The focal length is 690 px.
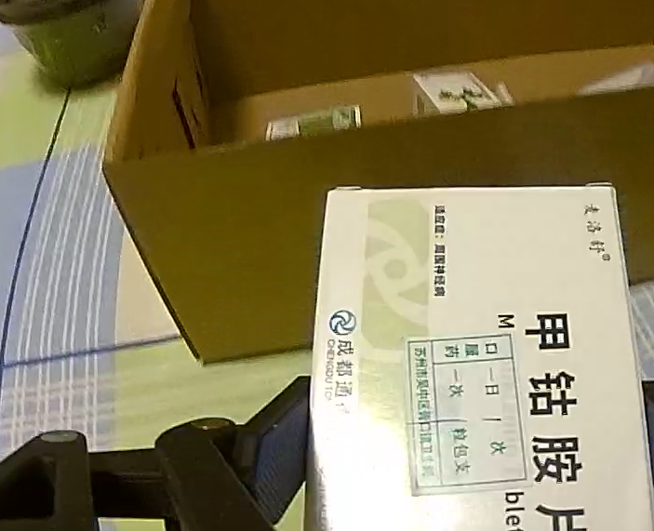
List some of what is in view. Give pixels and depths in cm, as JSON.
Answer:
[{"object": "stiff white medicine carton", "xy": [478, 378], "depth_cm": 14.1}, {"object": "open brown cardboard box", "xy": [493, 152], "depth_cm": 25.6}]

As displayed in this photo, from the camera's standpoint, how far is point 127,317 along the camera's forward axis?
1.215 ft

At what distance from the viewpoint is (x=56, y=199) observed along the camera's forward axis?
0.440 metres

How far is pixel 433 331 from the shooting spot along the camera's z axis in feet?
0.486

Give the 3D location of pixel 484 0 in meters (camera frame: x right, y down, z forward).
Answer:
(0.100, -0.177, 0.431)

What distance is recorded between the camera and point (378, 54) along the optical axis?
0.458 m

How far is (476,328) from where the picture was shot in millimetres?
146

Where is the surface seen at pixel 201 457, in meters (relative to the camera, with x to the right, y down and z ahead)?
(-0.019, 0.027, 0.097)

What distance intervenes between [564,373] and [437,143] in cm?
13.1

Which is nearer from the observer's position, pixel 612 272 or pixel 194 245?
pixel 612 272

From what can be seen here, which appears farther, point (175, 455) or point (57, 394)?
point (57, 394)

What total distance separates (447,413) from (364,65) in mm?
366

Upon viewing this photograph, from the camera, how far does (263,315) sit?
31.8 centimetres

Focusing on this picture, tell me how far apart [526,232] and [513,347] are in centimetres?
2.9

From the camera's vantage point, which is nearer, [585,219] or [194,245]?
[585,219]

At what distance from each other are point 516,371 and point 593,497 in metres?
0.031

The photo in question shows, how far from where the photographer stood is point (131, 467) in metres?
0.098

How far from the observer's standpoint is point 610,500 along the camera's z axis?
12.4 cm
